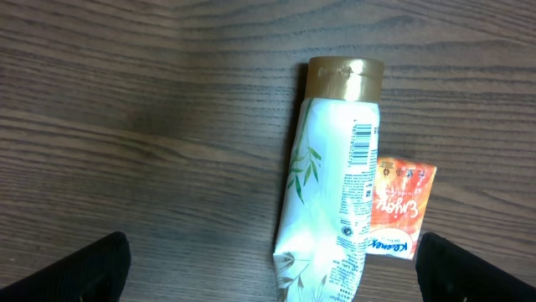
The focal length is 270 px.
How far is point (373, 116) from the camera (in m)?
0.169
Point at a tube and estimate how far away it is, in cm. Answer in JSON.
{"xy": [331, 201], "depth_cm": 17.9}
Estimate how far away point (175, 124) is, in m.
0.199
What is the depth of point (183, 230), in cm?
21.4
